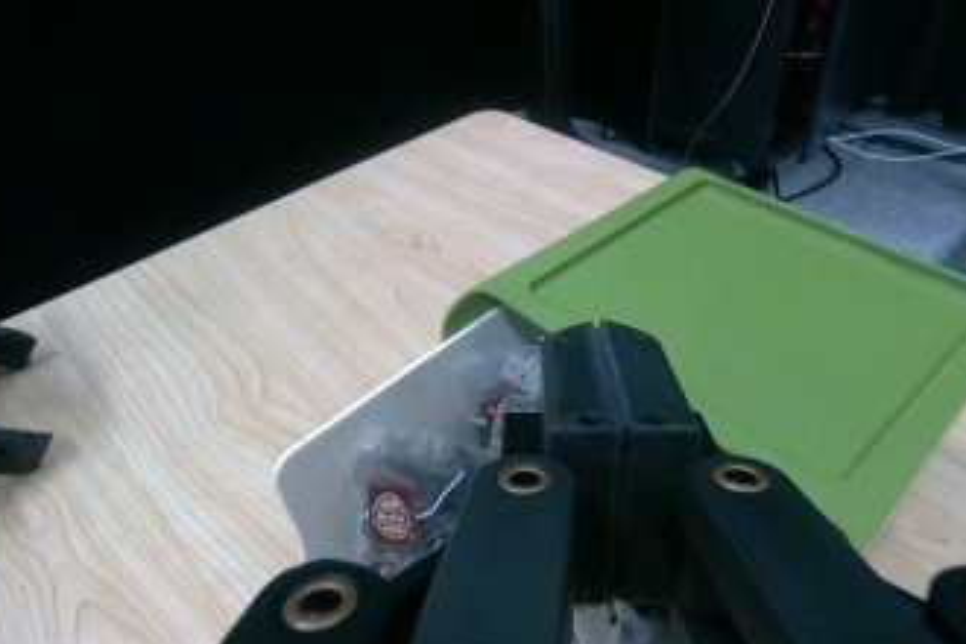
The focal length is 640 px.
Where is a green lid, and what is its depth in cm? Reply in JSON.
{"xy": [832, 341], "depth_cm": 20.0}
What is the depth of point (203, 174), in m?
0.968
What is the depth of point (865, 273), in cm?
22.6
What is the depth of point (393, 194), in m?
0.526
